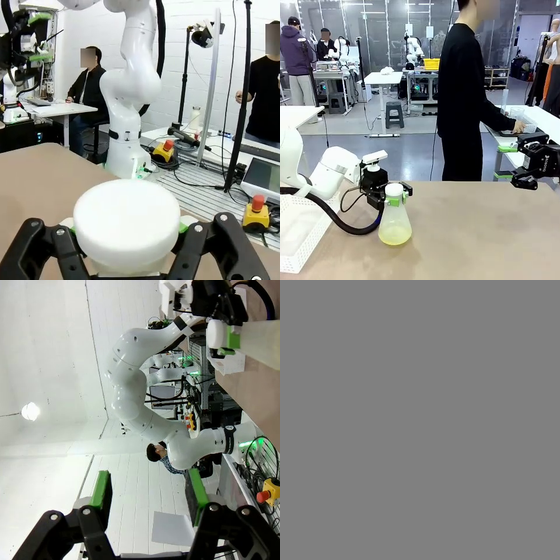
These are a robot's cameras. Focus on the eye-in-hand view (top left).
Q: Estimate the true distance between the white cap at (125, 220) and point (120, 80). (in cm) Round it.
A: 61 cm
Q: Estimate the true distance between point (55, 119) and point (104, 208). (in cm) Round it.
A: 203 cm
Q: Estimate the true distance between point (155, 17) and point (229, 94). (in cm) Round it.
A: 204 cm
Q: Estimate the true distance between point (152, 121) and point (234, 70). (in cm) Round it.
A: 140 cm
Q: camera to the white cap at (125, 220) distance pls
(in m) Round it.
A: 0.10 m
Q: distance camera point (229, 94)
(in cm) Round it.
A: 239 cm
